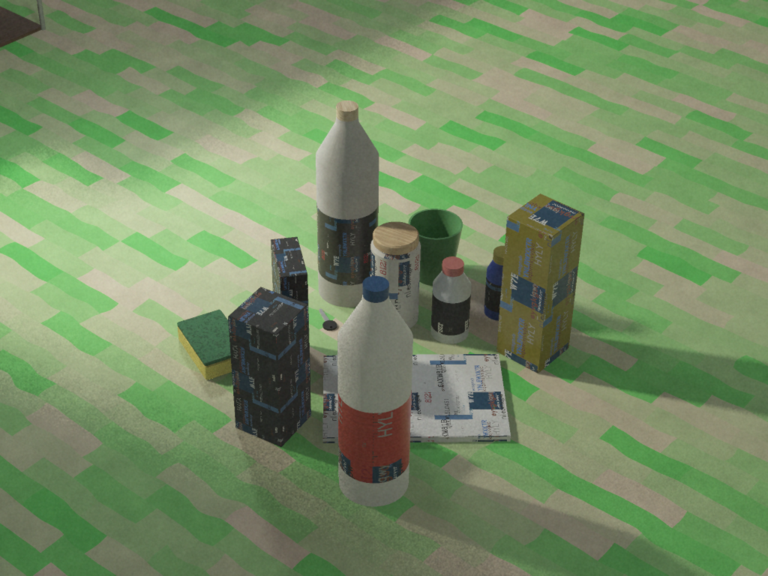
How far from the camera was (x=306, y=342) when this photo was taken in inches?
70.02

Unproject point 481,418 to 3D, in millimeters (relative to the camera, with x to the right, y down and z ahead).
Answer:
(129, 172, 1848)

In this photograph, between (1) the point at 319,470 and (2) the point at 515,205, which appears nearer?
(1) the point at 319,470

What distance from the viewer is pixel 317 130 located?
96.57 inches

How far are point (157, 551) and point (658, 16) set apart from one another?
1.660 m

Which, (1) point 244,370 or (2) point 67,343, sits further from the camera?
(2) point 67,343

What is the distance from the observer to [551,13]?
2.828 meters

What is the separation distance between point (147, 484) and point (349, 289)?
442 millimetres

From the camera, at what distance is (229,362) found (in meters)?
1.918

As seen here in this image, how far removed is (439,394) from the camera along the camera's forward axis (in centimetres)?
188.6

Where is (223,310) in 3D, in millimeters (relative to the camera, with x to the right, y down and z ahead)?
(-233, 33, 2041)

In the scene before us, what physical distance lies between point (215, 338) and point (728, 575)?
29.54 inches

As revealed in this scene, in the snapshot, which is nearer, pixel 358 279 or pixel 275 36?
pixel 358 279

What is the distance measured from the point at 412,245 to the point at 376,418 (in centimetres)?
35.3

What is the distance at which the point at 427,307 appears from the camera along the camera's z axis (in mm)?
2054

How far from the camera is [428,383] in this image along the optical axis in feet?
6.243

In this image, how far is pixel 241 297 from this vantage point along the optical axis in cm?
206.7

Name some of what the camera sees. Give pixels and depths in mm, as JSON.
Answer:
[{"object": "box", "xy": [539, 281], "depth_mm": 1850}, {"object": "jar", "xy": [398, 265], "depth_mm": 1928}]
